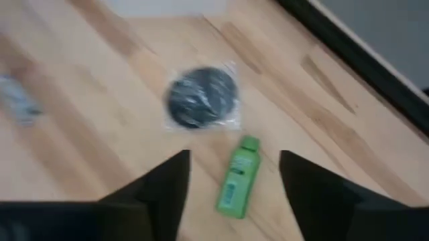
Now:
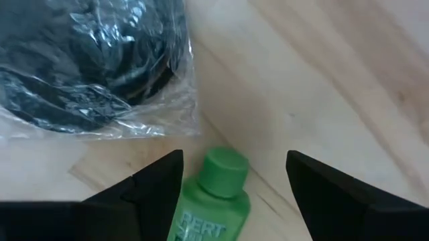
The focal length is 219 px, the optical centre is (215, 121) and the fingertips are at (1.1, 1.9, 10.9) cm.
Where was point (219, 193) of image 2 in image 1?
[249, 147]
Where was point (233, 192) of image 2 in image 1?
[254, 147]
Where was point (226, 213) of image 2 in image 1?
[252, 156]
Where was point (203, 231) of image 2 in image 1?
[243, 162]
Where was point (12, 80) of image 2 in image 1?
[177, 113]
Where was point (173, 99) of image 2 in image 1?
[230, 117]
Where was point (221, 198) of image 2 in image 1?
[250, 150]
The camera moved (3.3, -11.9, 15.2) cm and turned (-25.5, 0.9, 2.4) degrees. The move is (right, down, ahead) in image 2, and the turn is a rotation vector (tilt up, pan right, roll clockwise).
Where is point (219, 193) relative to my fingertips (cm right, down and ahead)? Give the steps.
Same point in image 1: (249, 147)
Lens distortion: small
With the camera's turn undone = (249, 147) rotated by (25.5, -0.9, -2.4) degrees = (246, 45)
Shift in y = 45 - 193 = -148 px
Pixels from centre = 45 - 121 = -76 px
Depth = (focal length × move down - pixels from centre × move ahead) / shift = (219 × (-11.9) - (-76) × 15.2) / (-148) = (-2606.1 - (-1155.2)) / (-148) = -1450.9 / (-148) = 9.8 cm
Right of the camera = (x - centre x) × depth / focal length = (219 - 215) × 9.8 / 219 = 0.2 cm
Down from the camera = (y - centre y) × depth / focal length = (193 - 121) × 9.8 / 219 = 3.2 cm
Offset = (right, down, depth) - fingertips = (0.2, 3.2, 9.8) - (1.1, 1.9, 10.9) = (-0.9, 1.3, -1.1) cm
Between the fingers? yes
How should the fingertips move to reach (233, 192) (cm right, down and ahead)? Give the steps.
Same point in image 1: (254, 147)
Lens distortion: small
With the camera's turn undone = (254, 147) rotated by (25.5, -0.9, -2.4) degrees = (251, 45)
Shift in y = 45 - 192 = -147 px
Pixels from centre = 45 - 121 = -76 px
Depth = (focal length × move down - pixels from centre × move ahead) / shift = (219 × (-11.9) - (-76) × 15.2) / (-147) = (-2606.1 - (-1155.2)) / (-147) = -1450.9 / (-147) = 9.9 cm
Right of the camera = (x - centre x) × depth / focal length = (233 - 215) × 9.9 / 219 = 0.8 cm
Down from the camera = (y - centre y) × depth / focal length = (192 - 121) × 9.9 / 219 = 3.2 cm
Offset = (right, down, depth) - fingertips = (0.8, 3.2, 9.9) - (1.1, 1.9, 10.9) = (-0.3, 1.3, -1.0) cm
Between the fingers? yes
